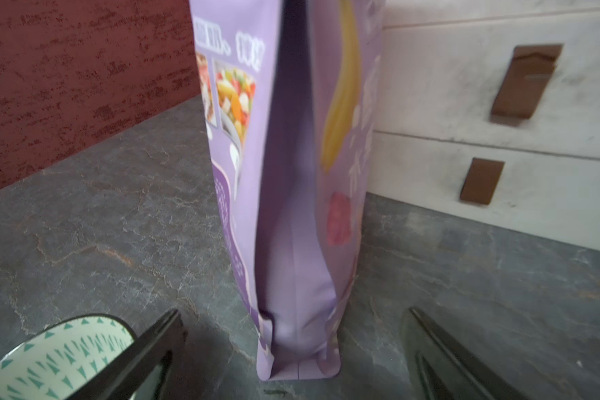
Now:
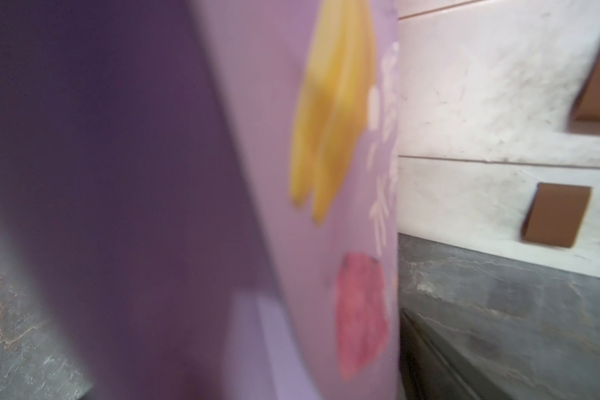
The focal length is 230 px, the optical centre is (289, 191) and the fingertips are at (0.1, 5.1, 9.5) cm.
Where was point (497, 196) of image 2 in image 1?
[446, 167]
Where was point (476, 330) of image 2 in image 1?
[420, 258]
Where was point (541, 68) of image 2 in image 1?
[476, 76]
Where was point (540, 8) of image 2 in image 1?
[477, 35]
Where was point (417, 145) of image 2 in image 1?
[395, 124]
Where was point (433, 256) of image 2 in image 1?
[399, 212]
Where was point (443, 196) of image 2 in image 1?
[411, 165]
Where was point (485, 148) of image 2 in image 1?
[440, 130]
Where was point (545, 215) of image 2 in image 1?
[474, 181]
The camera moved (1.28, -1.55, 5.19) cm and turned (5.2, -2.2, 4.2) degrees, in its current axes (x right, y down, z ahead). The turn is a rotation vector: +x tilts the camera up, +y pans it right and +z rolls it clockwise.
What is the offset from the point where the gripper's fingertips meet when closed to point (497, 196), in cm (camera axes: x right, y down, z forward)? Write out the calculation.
Same point in image 1: (446, 167)
Lens distortion: small
Corrected for the turn = (446, 167) rotated by (-5.2, 2.2, -4.2) degrees = (457, 176)
Disparity in x = 457 − 497 = -40 px
Pixels from centre = 457 − 289 = 168 px
Depth = (focal length × move right − pixels from centre × move ahead) ÷ disparity = (230 × 1.28 − 168 × 5.19) ÷ (-40) = (294.4 − 871.92) ÷ (-40) = -577.52 ÷ (-40) = 14.4 cm
Right of the camera = (x − centre x) × depth ÷ focal length = (497 − 289) × 14.4 ÷ 230 = 13.0 cm
Down from the camera = (y − centre y) × depth ÷ focal length = (196 − 191) × 14.4 ÷ 230 = 0.3 cm
Offset = (right, down, depth) − fingertips = (13.0, 0.3, 14.4) − (0.1, 5.1, 9.5) = (12.9, -4.8, 4.9) cm
Would the fingertips close on that exact spot? no
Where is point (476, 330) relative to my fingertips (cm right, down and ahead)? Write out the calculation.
Same point in image 1: (420, 258)
Lens distortion: small
Corrected for the turn = (420, 258) rotated by (-5.2, 2.2, -4.2) degrees = (442, 272)
Disparity in y = 272 − 330 = -58 px
Pixels from centre = 272 − 191 = 81 px
Depth = (focal length × move down − pixels from centre × move ahead) ÷ disparity = (230 × (-1.55) − 81 × 5.19) ÷ (-58) = (-356.5 − 420.39) ÷ (-58) = -776.89 ÷ (-58) = 13.4 cm
Right of the camera ≈ 10.9 cm
Down from the camera ≈ 7.6 cm
Offset = (right, down, depth) − fingertips = (10.9, 7.6, 13.4) − (0.1, 5.1, 9.5) = (10.8, 2.5, 3.9) cm
Would the fingertips close on that exact spot? no
